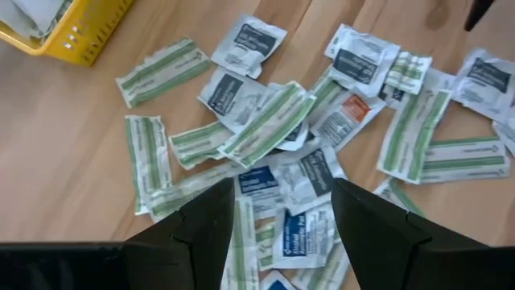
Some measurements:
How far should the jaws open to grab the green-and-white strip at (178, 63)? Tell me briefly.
Somewhere near 3.5 cm.
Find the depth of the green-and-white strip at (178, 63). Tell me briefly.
Looks like 23.7 cm.
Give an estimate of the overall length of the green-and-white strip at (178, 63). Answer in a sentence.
I make the green-and-white strip at (178, 63) about 8.3 cm.
